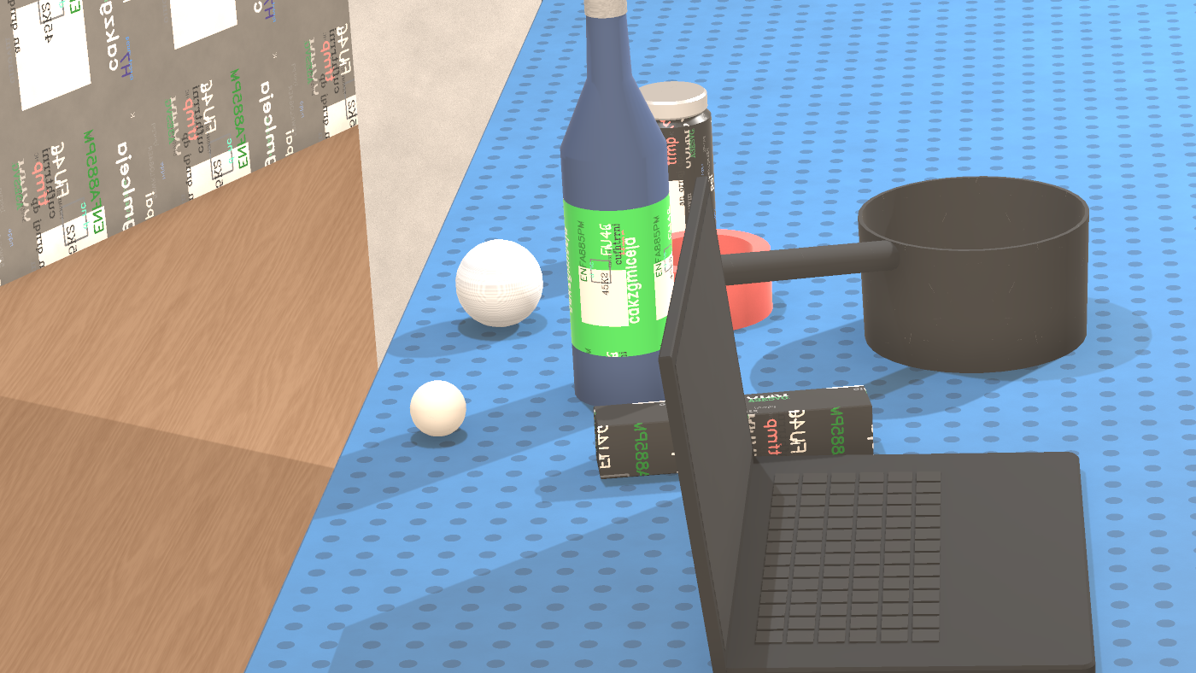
> What is the depth value of the bottle @ <615, 223>? (Unit: feet)
approximately 8.5 feet
> What distance is there between the ball @ <499, 283> and the bottle @ <615, 223>? (Unit: feet)
approximately 0.7 feet
> in the picture how much farther away pixel <90, 318> is than pixel <724, 84>
(Unit: feet)
approximately 7.3 feet
